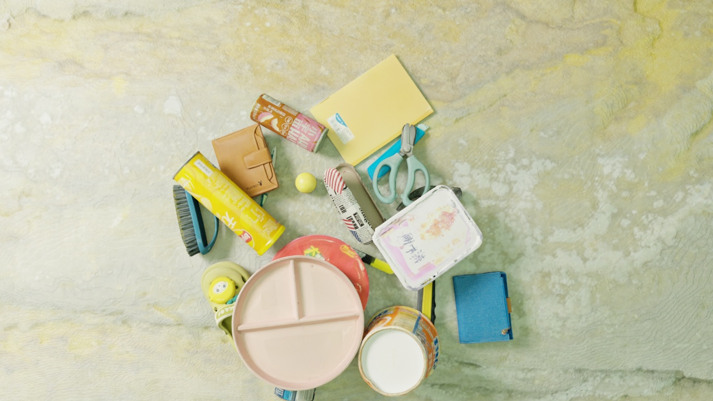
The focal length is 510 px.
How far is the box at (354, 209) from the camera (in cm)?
96.5
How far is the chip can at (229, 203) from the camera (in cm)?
93.3
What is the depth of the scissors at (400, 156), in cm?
99.0
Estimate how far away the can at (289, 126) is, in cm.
98.4
